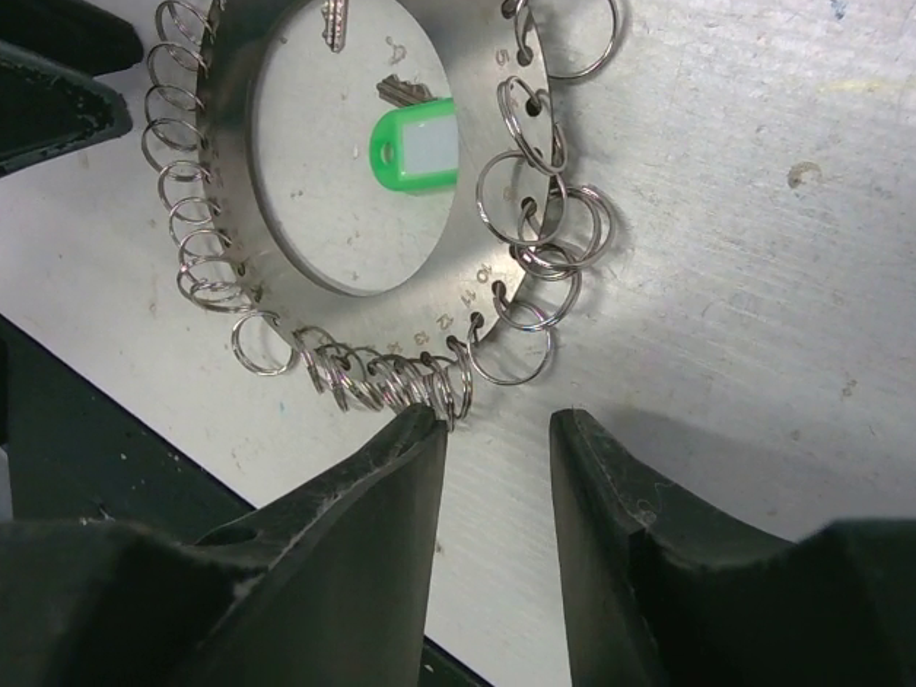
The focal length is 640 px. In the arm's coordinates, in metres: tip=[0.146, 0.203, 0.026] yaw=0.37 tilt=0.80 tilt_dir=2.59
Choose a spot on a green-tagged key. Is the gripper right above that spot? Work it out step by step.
Green-tagged key: at (414, 139)
Going straight down, the gripper lands at: (546, 382)
Gap right in the picture ≈ -0.038 m
Gap up in the picture ≈ 0.063 m
Picture right, in the arm's axes = (cos(yaw), sin(yaw)) = (cos(0.37), sin(0.37)) = (0.932, 0.362)
Picture up, in the arm's axes = (-sin(yaw), cos(yaw)) = (-0.362, 0.932)
Move = gap right × picture right + gap up × picture up = -0.038 × (0.932, 0.362) + 0.063 × (-0.362, 0.932) = (-0.058, 0.045) m
Target = tip + move = (0.146, 0.203) + (-0.058, 0.045) = (0.088, 0.248) m
Length of the move = √((-0.058)² + 0.045²) = 0.073 m
Lined up (within 0.02 m)? 0.073 ≥ 0.02, so no
